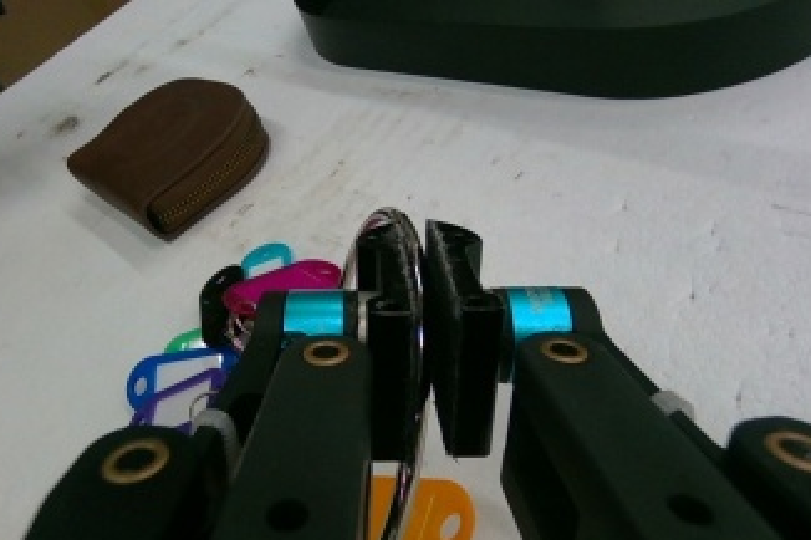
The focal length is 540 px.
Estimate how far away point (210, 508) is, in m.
0.06
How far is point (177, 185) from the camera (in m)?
0.25
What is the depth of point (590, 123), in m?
0.22
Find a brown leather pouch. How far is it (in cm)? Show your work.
Location: (177, 153)
Endpoints: (116, 205), (243, 96)
Apparent span = √((243 - 116)² + (205 - 96)²) = 167 px
Physical span ≈ 8.2 cm
Distance = focal length · physical span / apparent span = 540 · 8.2 / 167 = 26.5 cm
